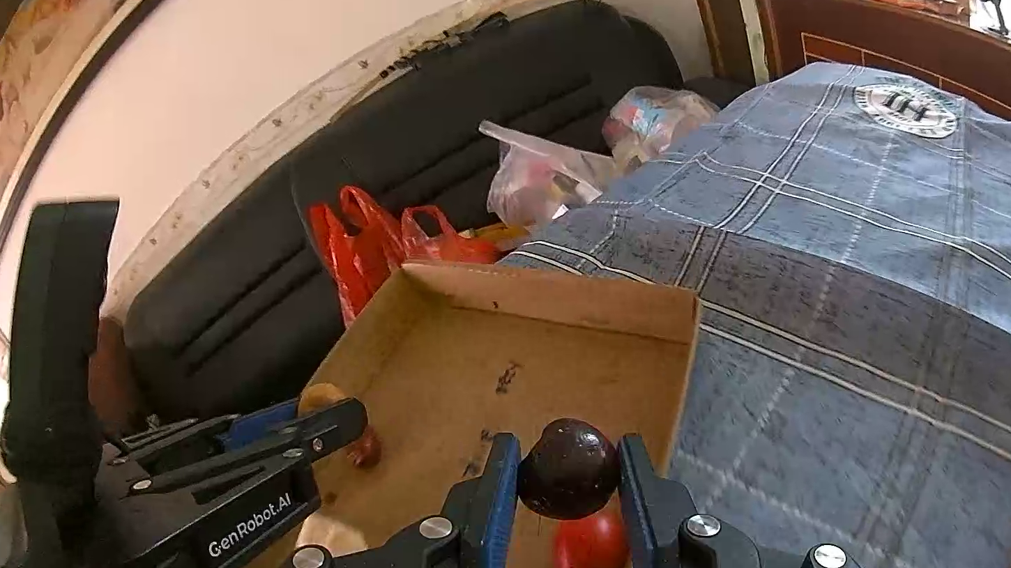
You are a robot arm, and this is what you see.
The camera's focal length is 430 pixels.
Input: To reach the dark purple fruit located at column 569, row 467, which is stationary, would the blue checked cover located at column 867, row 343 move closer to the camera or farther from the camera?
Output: Closer
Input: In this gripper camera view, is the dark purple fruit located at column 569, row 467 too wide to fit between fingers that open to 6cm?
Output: Nope
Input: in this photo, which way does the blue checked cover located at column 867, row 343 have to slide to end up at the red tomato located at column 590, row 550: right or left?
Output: Left
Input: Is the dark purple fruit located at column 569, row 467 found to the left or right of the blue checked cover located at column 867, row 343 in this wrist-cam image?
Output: Left
